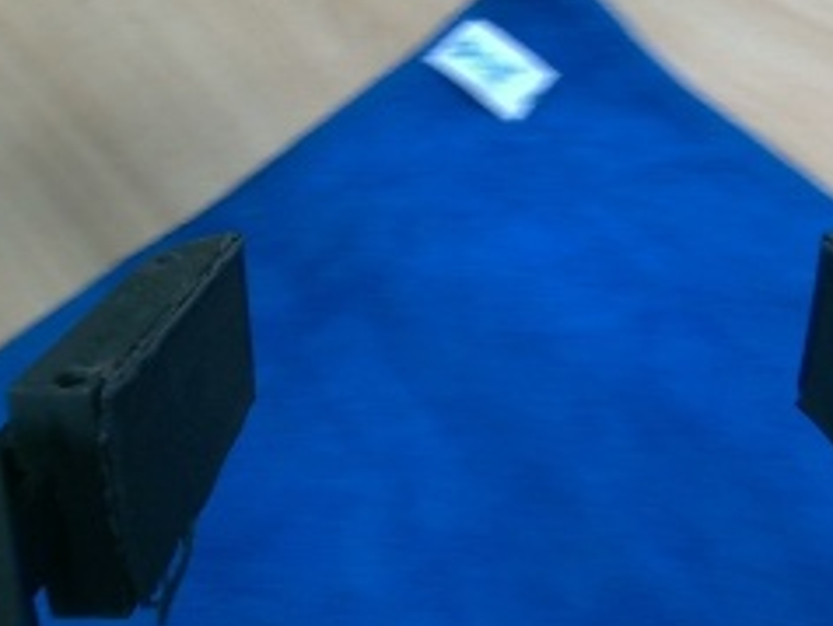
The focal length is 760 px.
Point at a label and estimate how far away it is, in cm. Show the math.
Pixel: (488, 68)
Opposite edges: (449, 35), (536, 100)
Size in the image = √((536 − 449)² + (100 − 35)²) = 109 px
Actual size ≈ 3.6 cm
Distance from the camera = focal length × actual size / size in the image = 760 × 3.6 / 109 = 25.1 cm
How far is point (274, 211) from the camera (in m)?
0.230
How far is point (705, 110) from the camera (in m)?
0.243
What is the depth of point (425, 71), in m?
0.252
